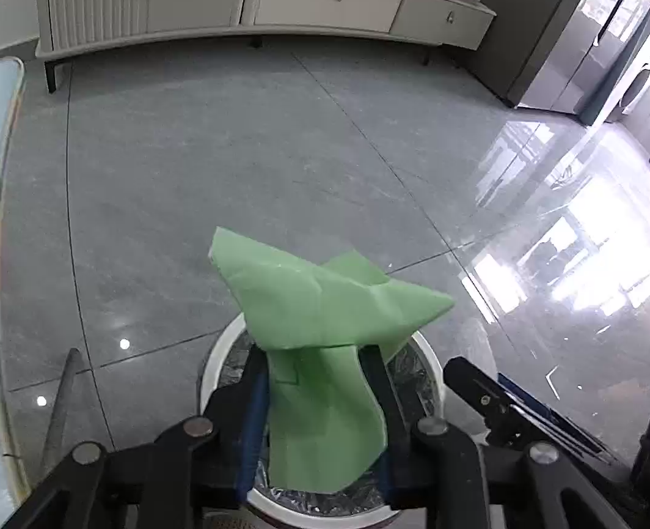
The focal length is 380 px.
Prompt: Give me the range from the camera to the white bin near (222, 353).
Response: 33.1 centimeters

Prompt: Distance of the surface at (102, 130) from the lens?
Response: 78.4 centimeters

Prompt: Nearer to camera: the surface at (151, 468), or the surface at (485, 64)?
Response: The surface at (151, 468)

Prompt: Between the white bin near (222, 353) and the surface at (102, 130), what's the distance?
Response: 77.4 centimeters

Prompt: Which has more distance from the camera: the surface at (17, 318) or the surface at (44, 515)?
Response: The surface at (17, 318)

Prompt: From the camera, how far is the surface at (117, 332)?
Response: 55.3 centimeters

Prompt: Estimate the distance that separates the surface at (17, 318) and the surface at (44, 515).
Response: 67.0 centimeters

